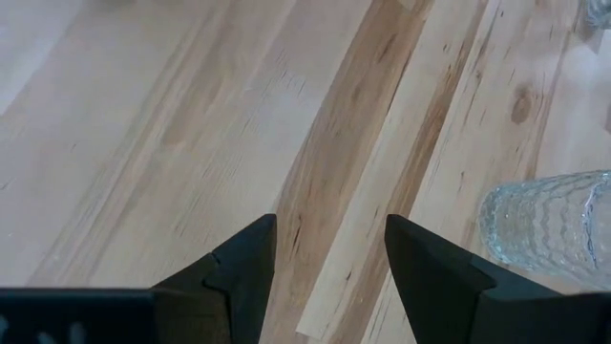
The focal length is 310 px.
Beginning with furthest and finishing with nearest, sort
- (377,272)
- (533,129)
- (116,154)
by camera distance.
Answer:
(533,129)
(377,272)
(116,154)

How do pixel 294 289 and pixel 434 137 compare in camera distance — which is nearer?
pixel 294 289

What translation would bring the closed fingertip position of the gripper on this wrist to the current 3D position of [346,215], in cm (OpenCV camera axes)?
(1.4, 0.6, 8.5)

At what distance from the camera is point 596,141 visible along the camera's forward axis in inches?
11.07

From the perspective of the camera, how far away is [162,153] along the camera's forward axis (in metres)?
0.163

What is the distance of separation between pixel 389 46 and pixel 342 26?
37 millimetres

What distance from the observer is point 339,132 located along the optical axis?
0.197 metres

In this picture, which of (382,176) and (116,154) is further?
(382,176)

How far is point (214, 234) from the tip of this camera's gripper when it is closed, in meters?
0.085

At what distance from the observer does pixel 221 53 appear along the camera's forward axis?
17.6 centimetres

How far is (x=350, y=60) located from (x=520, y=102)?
0.514ft

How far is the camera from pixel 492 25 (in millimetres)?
249

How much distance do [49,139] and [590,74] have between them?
0.419 meters

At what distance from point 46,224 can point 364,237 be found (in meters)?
0.169

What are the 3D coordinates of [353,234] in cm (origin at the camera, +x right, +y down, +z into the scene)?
(2.9, 3.8, 19.5)

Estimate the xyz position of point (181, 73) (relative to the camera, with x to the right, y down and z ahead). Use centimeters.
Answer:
(-6.9, -5.6, 16.9)

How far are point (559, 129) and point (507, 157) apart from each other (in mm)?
70

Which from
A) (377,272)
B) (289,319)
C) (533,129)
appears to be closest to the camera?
(289,319)

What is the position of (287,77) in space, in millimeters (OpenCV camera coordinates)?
(-12, -59, 189)

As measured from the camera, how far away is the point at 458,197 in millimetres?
224

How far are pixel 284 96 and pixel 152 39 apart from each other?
3.04 inches

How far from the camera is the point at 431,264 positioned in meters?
0.075

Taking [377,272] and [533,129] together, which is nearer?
[377,272]

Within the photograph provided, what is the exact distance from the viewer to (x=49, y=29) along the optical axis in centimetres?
15.0

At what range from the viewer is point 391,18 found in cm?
21.7

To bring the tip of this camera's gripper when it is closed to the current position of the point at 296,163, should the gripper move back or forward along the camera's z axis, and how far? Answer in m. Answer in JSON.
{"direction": "forward", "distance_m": 0.077}

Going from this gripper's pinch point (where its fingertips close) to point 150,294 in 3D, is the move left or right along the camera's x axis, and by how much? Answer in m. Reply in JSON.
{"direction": "left", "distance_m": 0.028}
